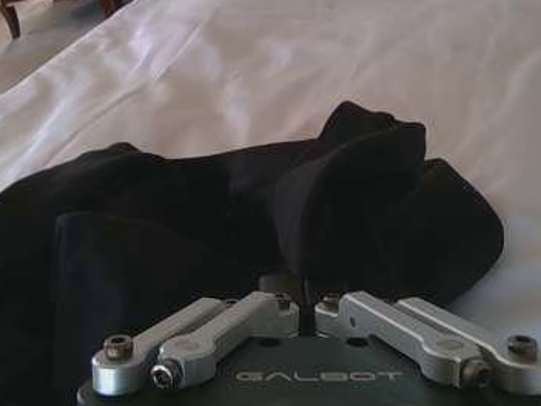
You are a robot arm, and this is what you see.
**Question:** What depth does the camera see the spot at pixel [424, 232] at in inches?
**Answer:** 10.4 inches

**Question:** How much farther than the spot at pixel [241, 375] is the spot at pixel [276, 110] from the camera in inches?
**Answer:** 13.1 inches

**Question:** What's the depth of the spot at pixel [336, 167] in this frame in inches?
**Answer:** 9.0 inches

